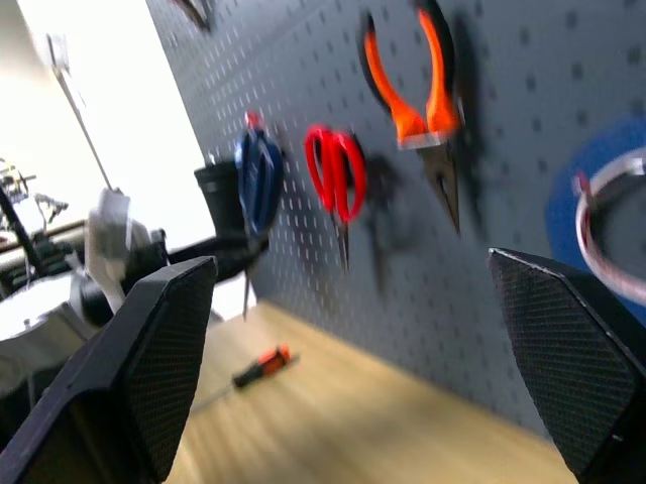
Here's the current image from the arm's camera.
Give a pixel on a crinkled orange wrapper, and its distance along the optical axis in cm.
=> Not in the image
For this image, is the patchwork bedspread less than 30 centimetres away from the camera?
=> Can't see any patchwork bedspread
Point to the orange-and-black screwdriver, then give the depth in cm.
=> (x=259, y=365), 56.7 centimetres
